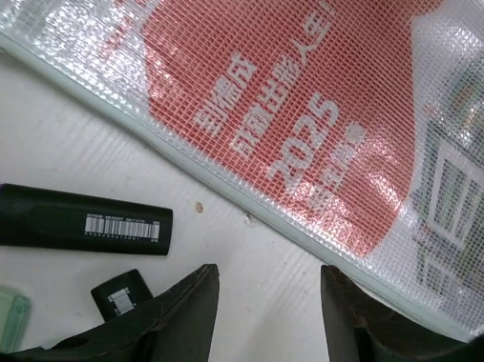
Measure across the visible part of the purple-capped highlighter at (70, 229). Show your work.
Actual size ≈ 2.5 cm
Endpoints: (69, 248), (73, 194)
Apparent size = √((73 − 69)² + (248 − 194)²) = 54 px
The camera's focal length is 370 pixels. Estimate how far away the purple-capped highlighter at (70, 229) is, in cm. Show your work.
Distance from the camera = focal length × actual size ÷ apparent size = 370 × 2.5 ÷ 54 = 17.1 cm
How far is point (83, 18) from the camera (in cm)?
17.3
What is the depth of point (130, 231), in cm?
17.5
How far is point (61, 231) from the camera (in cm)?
16.5
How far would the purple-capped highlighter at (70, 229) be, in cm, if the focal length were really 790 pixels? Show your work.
Distance from the camera = focal length × actual size ÷ apparent size = 790 × 2.5 ÷ 54 = 36.6 cm
